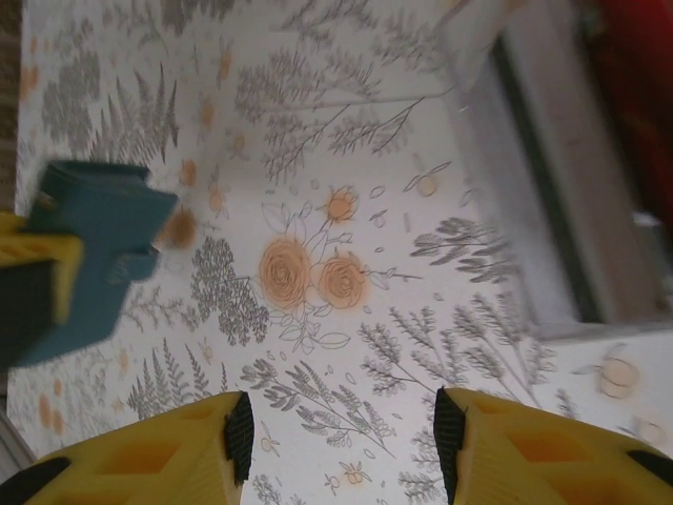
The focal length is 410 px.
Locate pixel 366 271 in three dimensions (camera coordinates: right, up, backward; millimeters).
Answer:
(13, -10, -201)

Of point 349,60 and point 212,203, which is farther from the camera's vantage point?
point 212,203

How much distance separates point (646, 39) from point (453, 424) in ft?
0.291

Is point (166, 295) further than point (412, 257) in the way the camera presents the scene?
Yes

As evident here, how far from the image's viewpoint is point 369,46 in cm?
19.8

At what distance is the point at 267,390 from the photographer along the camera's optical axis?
244 mm

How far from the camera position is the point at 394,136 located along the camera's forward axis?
19.0cm

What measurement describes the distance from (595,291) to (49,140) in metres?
0.547

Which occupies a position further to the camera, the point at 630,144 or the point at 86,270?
the point at 86,270

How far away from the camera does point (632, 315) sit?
9.5 cm

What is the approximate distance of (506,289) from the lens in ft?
0.527

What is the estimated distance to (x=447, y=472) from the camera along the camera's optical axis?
0.086m

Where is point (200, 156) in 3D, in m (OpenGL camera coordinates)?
(-0.096, 0.066, -0.282)

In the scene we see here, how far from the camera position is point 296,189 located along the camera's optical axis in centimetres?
22.8

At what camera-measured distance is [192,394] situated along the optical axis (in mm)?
292

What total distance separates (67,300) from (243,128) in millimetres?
137

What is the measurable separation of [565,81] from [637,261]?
0.155ft

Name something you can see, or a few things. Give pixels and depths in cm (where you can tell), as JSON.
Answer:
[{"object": "pale grey tray", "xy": [526, 179], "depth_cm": 11.9}, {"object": "card holder", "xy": [95, 253]}]
